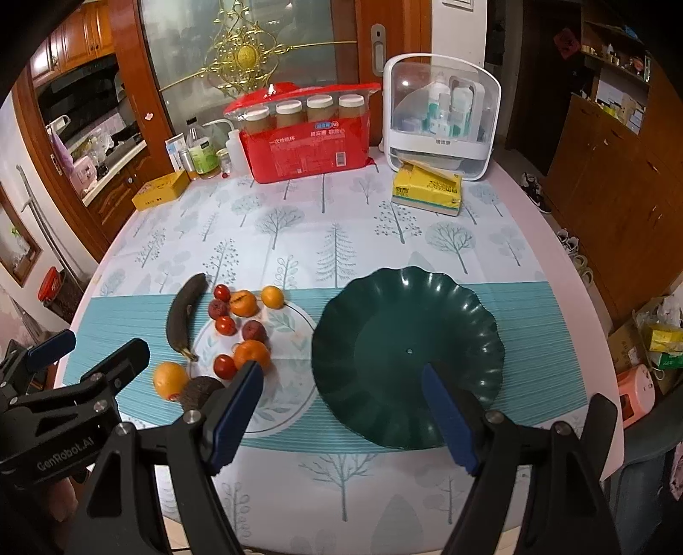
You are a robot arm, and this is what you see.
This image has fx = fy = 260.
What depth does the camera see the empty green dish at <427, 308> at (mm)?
345
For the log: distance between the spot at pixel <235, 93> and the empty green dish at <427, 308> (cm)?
76.2
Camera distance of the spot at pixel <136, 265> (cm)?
45.8
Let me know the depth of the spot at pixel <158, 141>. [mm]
590
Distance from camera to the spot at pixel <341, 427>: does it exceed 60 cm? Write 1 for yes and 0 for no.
0
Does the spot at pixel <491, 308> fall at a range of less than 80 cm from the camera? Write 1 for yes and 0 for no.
1
